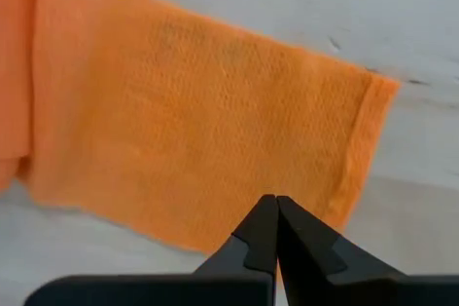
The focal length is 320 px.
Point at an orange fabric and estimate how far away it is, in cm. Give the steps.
Pixel: (197, 117)
Opposite edges: (32, 78), (361, 188)
Span in the image = √((361 − 32)² + (188 − 78)²) = 347 px
Real span ≈ 15.0 cm
Distance = focal length × real span ÷ span in the image = 320 × 15.0 ÷ 347 = 13.8 cm
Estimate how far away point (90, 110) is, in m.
0.139
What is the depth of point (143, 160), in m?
0.141
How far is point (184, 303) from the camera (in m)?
0.036
